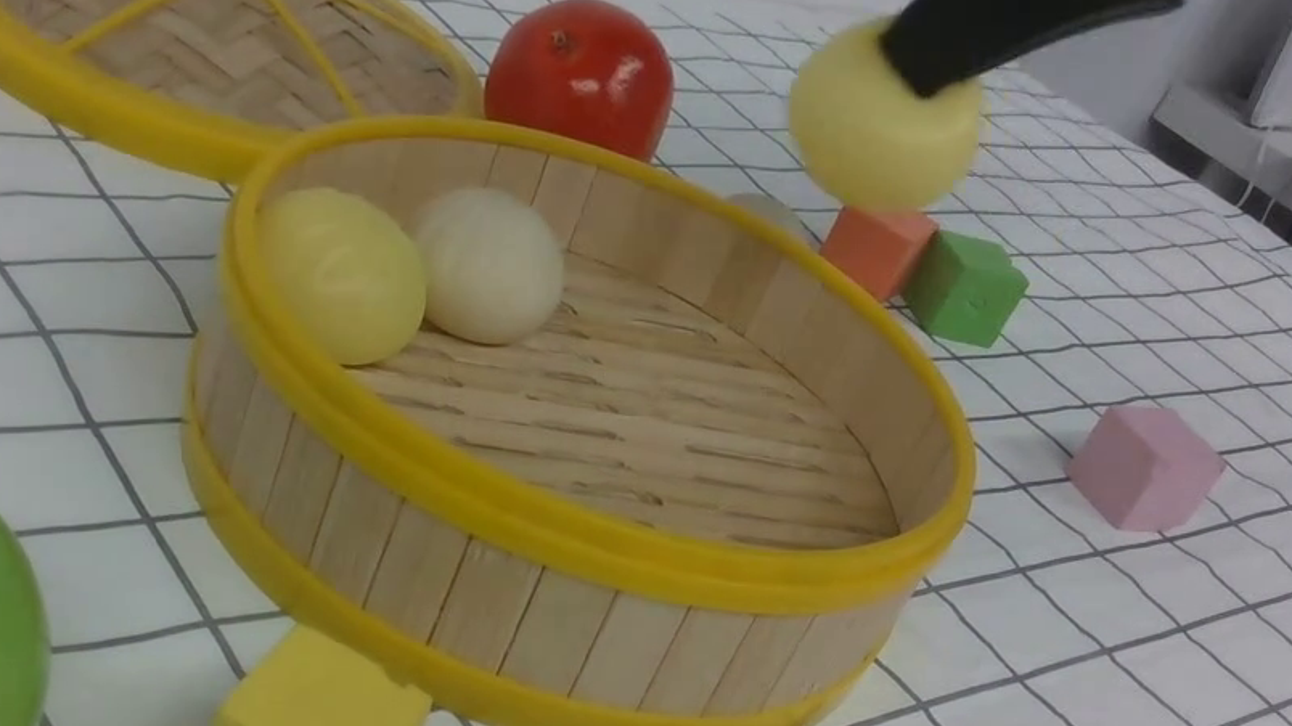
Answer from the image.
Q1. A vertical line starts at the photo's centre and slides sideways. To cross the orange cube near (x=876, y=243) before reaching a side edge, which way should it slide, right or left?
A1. right

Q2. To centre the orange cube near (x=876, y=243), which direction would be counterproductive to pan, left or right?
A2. left

